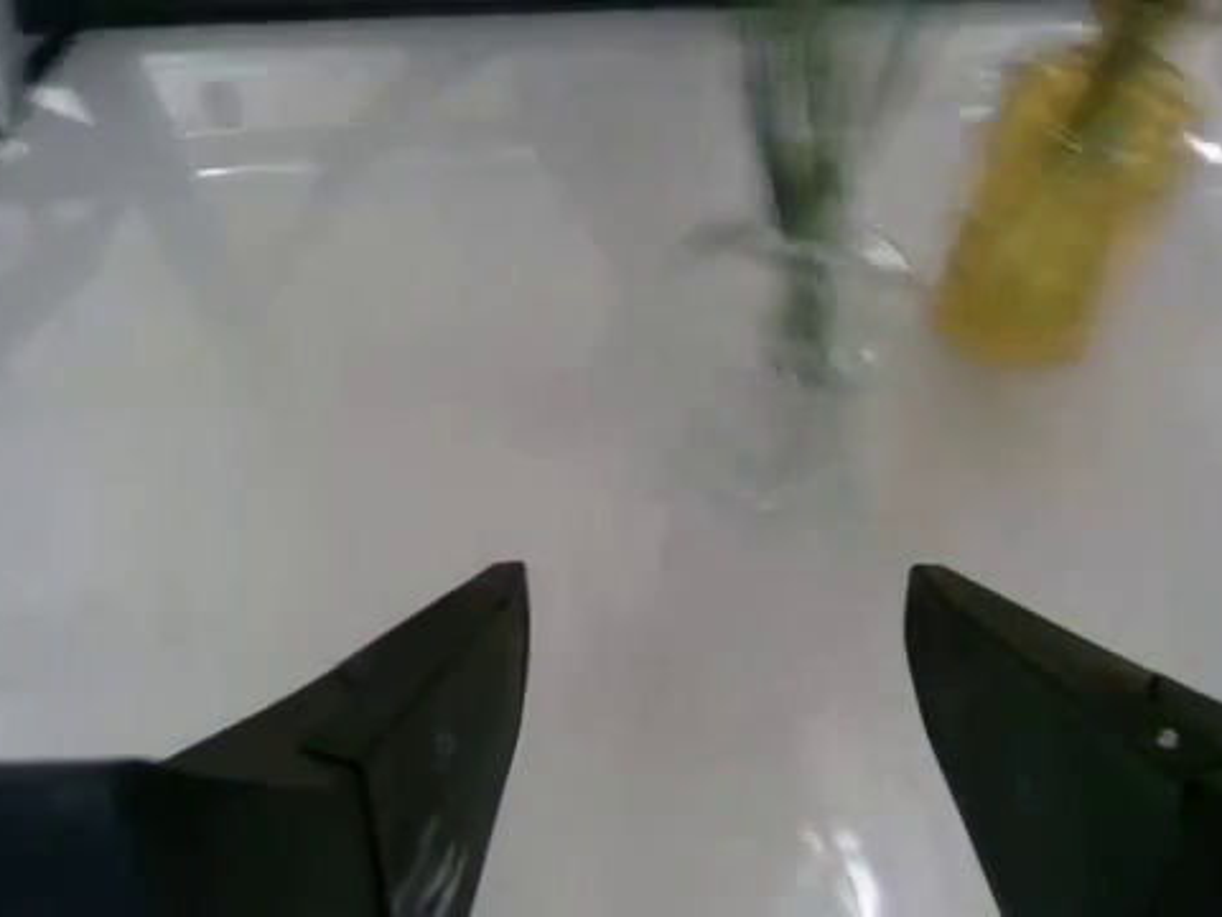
Q: Would you say the yellow vase @ (1067, 192) is wider than 30 mm? Reply YES or NO.
A: YES
Q: Looking at this picture, how long is the yellow vase @ (1067, 192)? Tell me briefly.
A: Estimated 108 mm.
